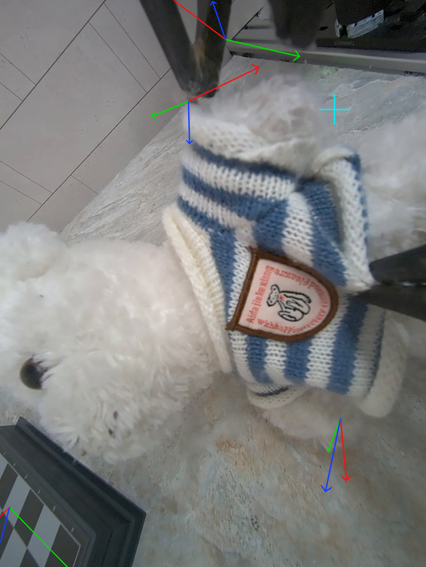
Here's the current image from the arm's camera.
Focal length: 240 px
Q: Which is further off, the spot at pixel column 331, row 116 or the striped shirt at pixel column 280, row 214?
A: The spot at pixel column 331, row 116.
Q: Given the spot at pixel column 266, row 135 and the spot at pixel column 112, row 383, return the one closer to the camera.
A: The spot at pixel column 266, row 135.
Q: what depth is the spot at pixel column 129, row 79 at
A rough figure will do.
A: 490 mm.
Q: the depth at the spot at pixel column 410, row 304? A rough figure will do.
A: 61 mm.
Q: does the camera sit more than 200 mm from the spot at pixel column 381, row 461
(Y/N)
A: N.
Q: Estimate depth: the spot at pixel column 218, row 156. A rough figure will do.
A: 79 mm.
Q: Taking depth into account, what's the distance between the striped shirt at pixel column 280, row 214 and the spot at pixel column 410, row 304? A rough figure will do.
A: 45 mm.
